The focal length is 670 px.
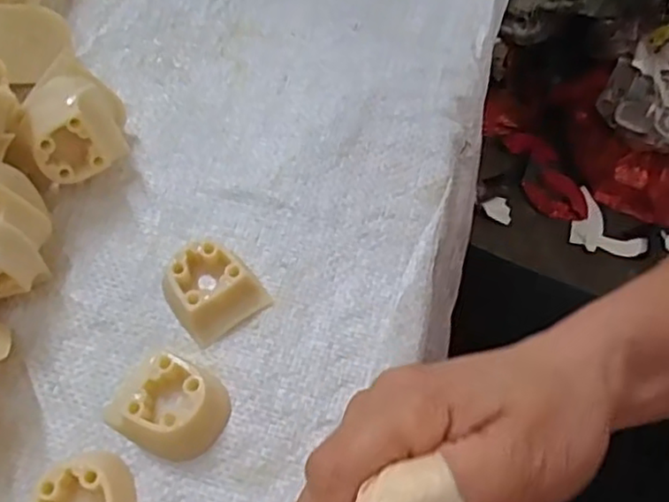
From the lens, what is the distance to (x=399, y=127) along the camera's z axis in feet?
1.157

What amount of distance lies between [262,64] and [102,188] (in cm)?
11.6

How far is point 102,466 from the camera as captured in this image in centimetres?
25.2

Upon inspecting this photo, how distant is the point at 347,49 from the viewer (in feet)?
1.248

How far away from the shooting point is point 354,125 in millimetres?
351

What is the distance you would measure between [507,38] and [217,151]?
1.017 metres

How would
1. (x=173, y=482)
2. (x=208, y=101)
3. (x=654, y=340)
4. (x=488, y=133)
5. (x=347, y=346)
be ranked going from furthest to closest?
1. (x=488, y=133)
2. (x=208, y=101)
3. (x=347, y=346)
4. (x=173, y=482)
5. (x=654, y=340)

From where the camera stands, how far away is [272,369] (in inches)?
11.24

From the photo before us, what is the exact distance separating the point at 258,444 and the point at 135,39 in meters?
0.245

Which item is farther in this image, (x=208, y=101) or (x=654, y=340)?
(x=208, y=101)

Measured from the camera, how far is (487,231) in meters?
1.169

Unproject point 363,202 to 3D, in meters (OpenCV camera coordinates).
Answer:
(0.014, -0.024, 0.329)

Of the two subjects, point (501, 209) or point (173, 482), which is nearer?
point (173, 482)

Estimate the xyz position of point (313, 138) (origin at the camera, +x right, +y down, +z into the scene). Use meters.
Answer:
(-0.011, -0.058, 0.347)

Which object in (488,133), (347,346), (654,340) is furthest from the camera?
(488,133)

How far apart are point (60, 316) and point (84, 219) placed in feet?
0.171

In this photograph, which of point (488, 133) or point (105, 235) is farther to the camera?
point (488, 133)

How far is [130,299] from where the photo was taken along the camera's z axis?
303mm

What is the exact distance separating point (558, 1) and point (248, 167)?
0.974 meters

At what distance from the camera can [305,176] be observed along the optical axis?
336mm

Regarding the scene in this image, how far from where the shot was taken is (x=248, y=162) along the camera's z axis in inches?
13.47

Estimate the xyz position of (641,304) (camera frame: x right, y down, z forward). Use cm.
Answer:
(11.0, 1.9, 24.3)

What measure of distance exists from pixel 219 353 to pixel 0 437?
0.096 meters
